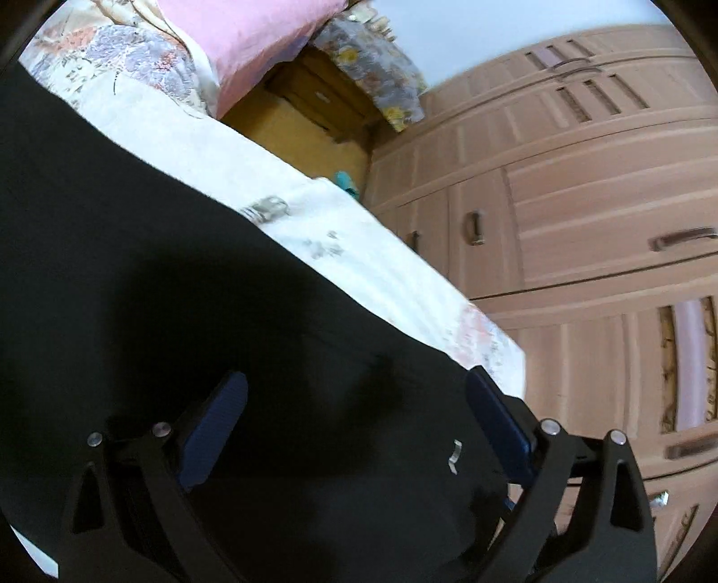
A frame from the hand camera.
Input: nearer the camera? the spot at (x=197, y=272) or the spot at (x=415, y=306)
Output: spot at (x=197, y=272)
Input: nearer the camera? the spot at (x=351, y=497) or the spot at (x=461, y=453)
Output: spot at (x=351, y=497)
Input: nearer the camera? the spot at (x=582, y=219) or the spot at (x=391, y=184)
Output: spot at (x=582, y=219)
